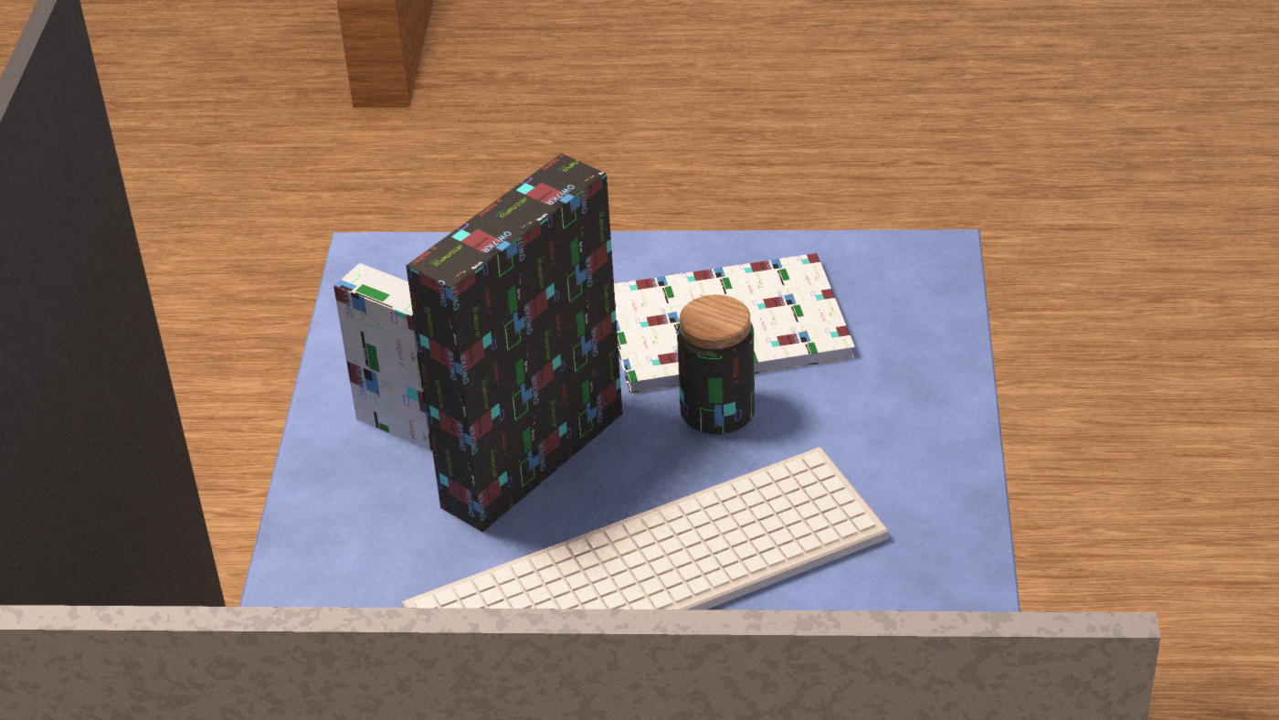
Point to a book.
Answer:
(774, 301)

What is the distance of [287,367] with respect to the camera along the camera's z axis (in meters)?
3.661

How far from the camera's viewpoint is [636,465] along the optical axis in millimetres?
2168

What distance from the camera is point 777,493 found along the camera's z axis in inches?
82.90

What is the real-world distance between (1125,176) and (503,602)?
2241 mm

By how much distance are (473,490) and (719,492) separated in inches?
9.14

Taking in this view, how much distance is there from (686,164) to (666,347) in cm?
180.0

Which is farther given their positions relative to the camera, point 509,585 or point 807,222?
point 807,222

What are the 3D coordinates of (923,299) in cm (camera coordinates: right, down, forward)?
(29.7, -6.4, 234.1)

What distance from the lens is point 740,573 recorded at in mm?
2030

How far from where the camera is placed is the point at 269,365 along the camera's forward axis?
12.034 feet

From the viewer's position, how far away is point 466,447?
80.38 inches

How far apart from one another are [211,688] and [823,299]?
1.080m

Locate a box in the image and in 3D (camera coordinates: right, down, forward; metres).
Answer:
(518, 339), at (-0.110, -0.019, 2.026)

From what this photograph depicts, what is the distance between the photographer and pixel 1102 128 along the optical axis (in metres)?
4.069

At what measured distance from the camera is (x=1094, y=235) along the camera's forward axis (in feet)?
12.571

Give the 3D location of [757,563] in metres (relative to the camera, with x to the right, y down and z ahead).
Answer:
(0.108, 0.185, 2.038)

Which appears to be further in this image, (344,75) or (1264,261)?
(344,75)

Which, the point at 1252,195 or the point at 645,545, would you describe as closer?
the point at 645,545
